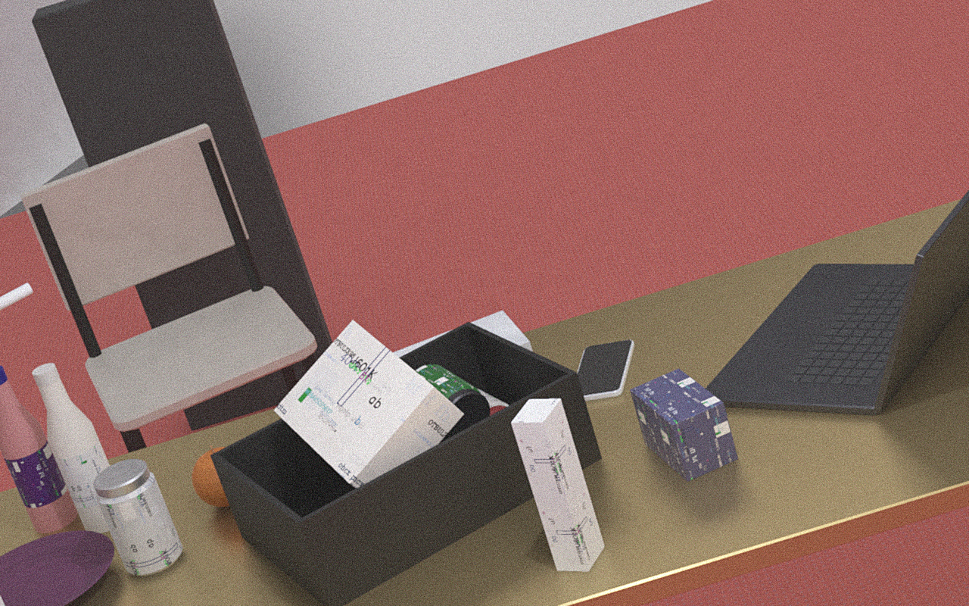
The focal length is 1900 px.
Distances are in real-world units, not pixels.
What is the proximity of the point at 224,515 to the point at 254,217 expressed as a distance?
7.185 feet

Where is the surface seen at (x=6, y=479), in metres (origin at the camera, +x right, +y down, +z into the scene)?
(-1.207, 0.444, 4.799)

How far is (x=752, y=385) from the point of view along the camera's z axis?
7.596 feet

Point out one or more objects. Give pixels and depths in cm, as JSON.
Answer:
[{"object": "box", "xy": [558, 484], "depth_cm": 202.3}]

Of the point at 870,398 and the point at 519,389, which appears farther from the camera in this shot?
the point at 519,389

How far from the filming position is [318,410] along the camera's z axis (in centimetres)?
224.9

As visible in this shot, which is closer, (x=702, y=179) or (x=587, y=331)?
(x=587, y=331)

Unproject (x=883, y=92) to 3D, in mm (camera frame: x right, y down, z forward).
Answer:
(1161, -613, 5522)

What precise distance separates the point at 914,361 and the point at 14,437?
114.4 centimetres

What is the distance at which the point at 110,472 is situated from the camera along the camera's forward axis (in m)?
2.32

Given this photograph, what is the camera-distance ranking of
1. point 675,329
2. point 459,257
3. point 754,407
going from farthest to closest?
point 459,257 > point 675,329 > point 754,407

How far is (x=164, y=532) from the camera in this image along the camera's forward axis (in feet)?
7.62

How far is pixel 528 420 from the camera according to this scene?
2001 mm

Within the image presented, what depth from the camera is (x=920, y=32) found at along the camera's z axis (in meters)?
5.89

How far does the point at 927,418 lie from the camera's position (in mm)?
2156

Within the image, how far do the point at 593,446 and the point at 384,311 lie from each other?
9.354ft

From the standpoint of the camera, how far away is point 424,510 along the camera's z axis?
2.17m

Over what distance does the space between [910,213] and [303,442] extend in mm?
2716
